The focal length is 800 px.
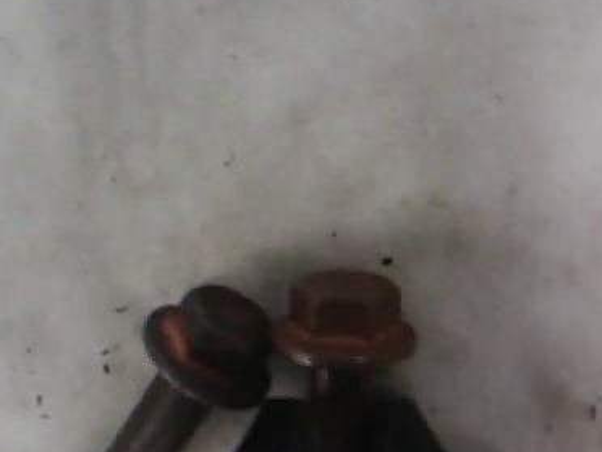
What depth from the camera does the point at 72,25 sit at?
0.409ft

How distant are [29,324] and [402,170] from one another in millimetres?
67

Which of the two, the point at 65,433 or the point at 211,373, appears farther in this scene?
the point at 65,433

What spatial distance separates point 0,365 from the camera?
5.36 inches

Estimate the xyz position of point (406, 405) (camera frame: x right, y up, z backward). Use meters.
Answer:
(0.014, -0.024, -0.108)

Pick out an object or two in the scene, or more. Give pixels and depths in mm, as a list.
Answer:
- white bench (567, 68): 108 mm
- bolt (343, 319): 104 mm

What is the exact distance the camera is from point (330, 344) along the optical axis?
0.340 ft

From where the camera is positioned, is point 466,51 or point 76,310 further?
point 76,310

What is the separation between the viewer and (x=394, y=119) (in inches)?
4.52

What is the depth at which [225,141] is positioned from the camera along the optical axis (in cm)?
12.1

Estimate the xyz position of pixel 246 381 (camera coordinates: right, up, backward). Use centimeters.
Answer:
(-0.8, -2.2, -11.2)

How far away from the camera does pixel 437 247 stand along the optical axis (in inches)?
4.56

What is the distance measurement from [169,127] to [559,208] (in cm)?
5.9

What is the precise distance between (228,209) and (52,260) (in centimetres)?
3.1

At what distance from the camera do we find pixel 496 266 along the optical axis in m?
0.11

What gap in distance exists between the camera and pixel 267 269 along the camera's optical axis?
0.12 m

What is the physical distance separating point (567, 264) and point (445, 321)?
1.9cm
